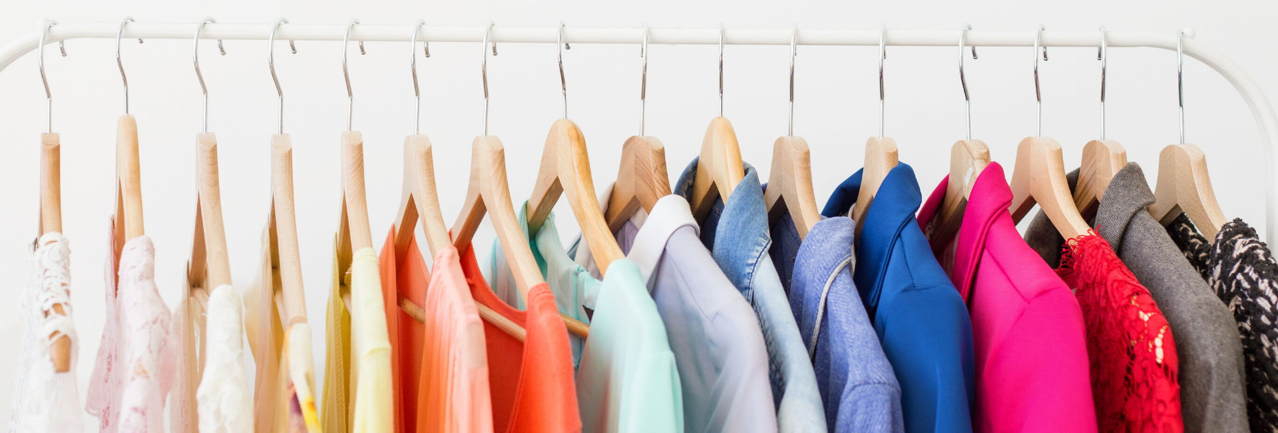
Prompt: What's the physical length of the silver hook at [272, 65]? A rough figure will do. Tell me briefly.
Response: Measured along its longest side, the silver hook at [272, 65] is about 3 in.

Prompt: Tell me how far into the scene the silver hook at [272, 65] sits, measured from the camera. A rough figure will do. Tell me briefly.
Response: Relative to the camera, the silver hook at [272, 65] sits at a depth of 28 in.

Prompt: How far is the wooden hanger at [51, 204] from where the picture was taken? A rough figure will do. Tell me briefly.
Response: In this image, the depth of the wooden hanger at [51, 204] is roughly 26 in.

